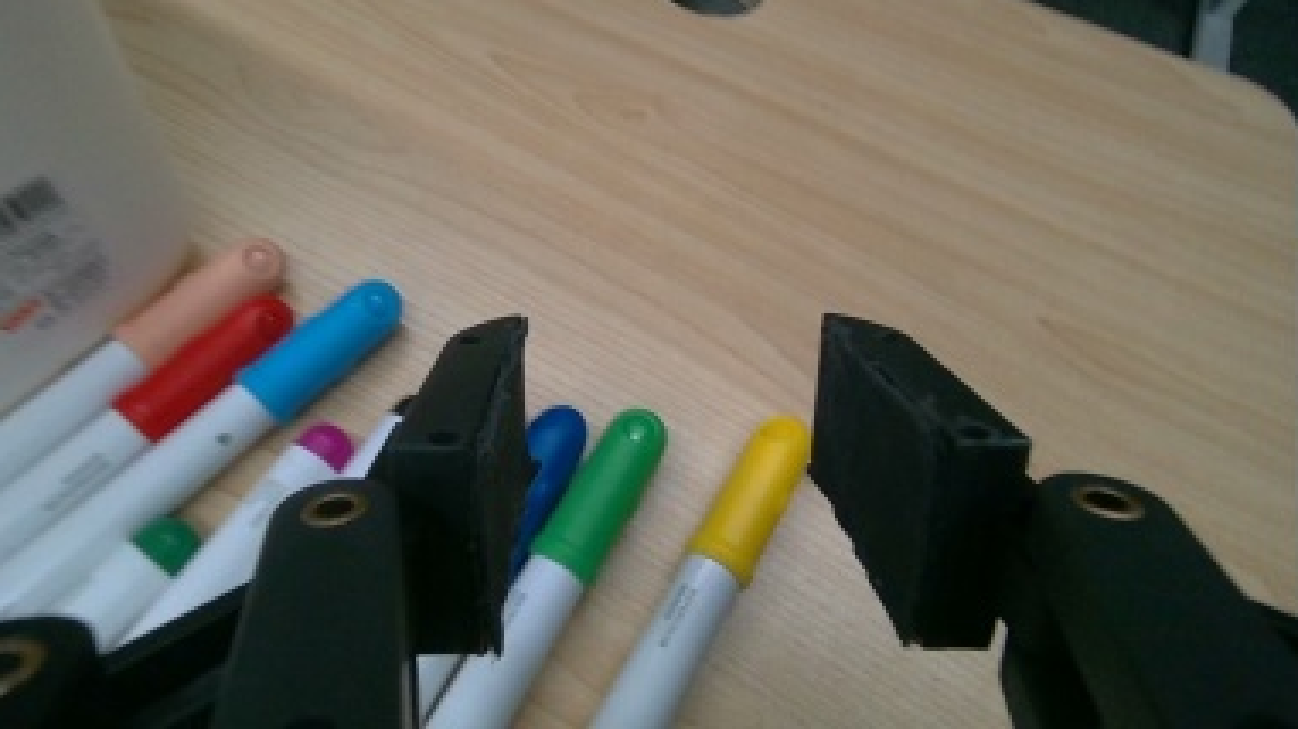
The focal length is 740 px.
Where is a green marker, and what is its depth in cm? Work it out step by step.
Position in the image: (570, 546)
Endpoints: (529, 563), (581, 594)
Size in pixels = sqrt((581 - 529)^2 + (594 - 563)^2) = 61 px
Actual size ≈ 1.4 cm
Depth = focal length * actual size / size in pixels = 740 * 1.4 / 61 = 17.0 cm
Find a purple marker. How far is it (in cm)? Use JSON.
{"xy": [229, 550], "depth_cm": 16.2}
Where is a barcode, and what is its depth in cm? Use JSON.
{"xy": [35, 199], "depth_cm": 15.2}
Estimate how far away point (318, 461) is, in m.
0.175
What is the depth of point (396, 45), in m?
0.283
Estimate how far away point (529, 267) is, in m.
0.232
